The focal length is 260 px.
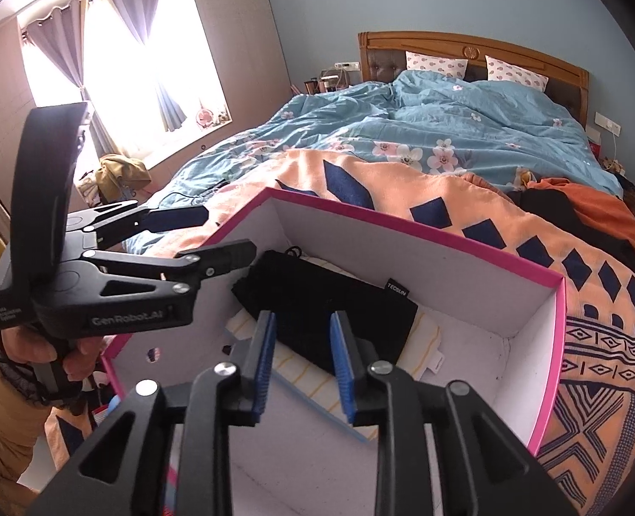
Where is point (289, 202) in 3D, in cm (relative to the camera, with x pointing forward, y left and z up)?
(26.3, 2.8, 5.7)

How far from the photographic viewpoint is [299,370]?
0.717ft

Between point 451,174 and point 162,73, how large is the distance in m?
2.360

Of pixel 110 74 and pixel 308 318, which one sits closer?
pixel 308 318

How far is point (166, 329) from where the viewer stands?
0.701 ft

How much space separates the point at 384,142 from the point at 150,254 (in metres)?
0.619

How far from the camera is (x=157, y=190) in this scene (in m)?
1.776

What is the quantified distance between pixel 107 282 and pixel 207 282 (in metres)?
0.155

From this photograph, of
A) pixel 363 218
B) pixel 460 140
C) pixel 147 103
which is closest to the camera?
pixel 363 218

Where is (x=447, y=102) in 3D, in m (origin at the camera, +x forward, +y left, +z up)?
(1.008, -0.657, 0.759)

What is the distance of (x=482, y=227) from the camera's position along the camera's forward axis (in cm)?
30.6

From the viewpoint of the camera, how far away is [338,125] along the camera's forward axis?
1001 mm

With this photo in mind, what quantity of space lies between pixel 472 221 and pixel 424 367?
0.738ft

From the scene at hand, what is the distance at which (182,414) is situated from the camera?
6.1 centimetres

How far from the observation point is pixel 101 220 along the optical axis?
0.146 meters

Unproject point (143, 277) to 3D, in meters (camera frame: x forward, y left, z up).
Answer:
(0.110, 0.086, -0.010)

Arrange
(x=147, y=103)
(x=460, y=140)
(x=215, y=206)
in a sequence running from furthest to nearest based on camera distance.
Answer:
(x=147, y=103) → (x=460, y=140) → (x=215, y=206)

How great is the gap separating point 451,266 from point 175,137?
2.516m

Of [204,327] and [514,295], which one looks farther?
[204,327]

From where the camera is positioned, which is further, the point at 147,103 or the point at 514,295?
the point at 147,103

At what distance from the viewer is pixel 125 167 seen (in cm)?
146.2

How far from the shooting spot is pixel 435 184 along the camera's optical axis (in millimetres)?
387

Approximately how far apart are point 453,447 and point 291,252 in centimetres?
27.1
